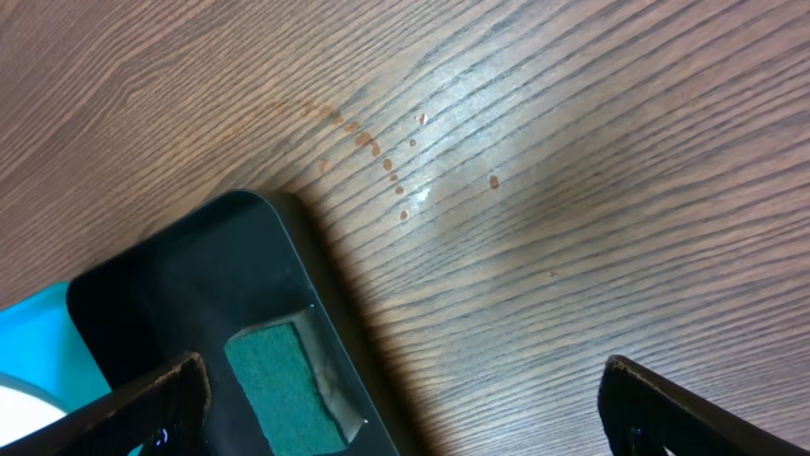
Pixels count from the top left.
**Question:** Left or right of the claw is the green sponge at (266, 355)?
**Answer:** Left, as far as I can tell.

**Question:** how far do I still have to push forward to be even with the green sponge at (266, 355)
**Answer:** About 5.1in, forward only.

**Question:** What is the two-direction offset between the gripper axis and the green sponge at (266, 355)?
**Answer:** The gripper should go 3.4in left and 4.4in down.

